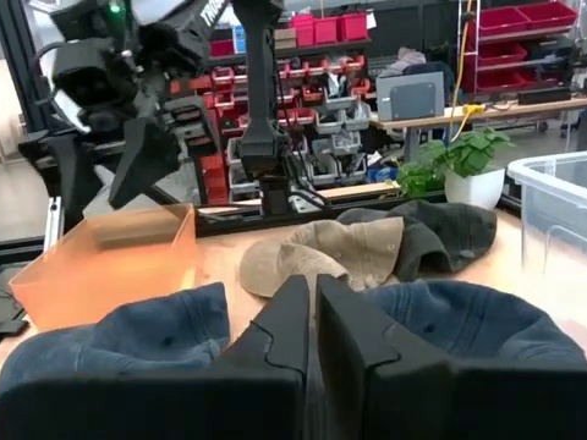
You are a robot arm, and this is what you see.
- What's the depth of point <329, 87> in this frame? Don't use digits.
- Two hundred eighteen centimetres
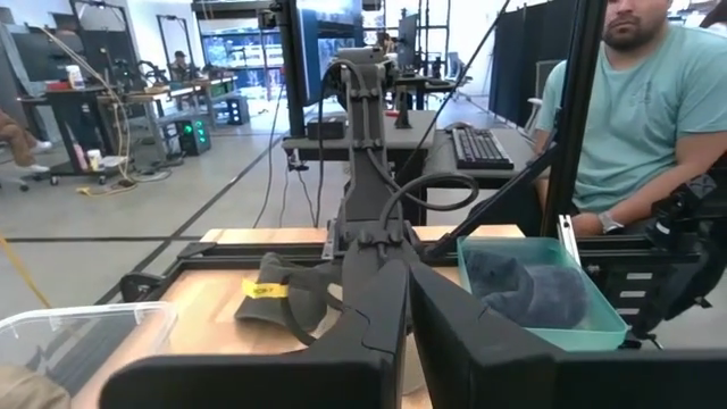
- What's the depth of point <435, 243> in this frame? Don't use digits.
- Seventy-four centimetres
